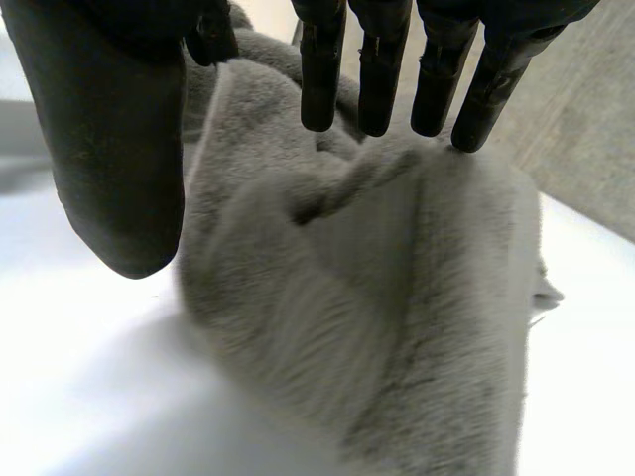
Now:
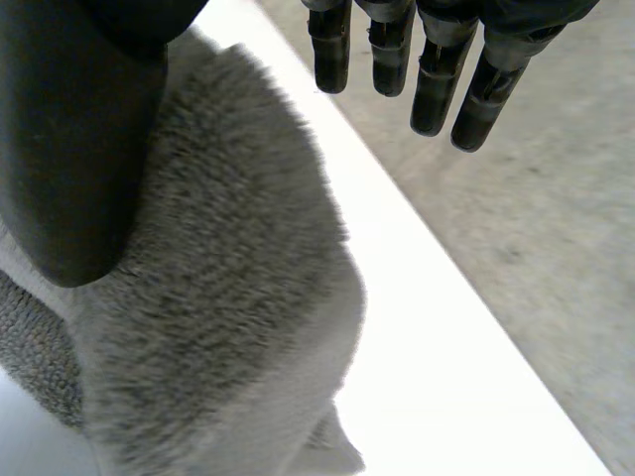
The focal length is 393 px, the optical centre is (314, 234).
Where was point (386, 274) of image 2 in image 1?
[598, 273]
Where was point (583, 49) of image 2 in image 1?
out of view
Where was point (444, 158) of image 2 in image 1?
[565, 136]
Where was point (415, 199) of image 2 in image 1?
[548, 187]
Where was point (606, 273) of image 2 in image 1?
out of view
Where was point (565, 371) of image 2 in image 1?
out of view
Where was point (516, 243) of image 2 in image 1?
out of view
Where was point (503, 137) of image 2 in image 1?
[632, 91]
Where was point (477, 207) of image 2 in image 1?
[628, 172]
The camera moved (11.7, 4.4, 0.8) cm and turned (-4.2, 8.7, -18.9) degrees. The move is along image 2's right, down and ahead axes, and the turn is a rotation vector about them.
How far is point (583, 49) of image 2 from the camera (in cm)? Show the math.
In image 1: out of view, so can't triangulate
Estimated depth: about 50.4 cm
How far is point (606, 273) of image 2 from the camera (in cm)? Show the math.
In image 1: out of view, so can't triangulate
Estimated depth: about 49.0 cm
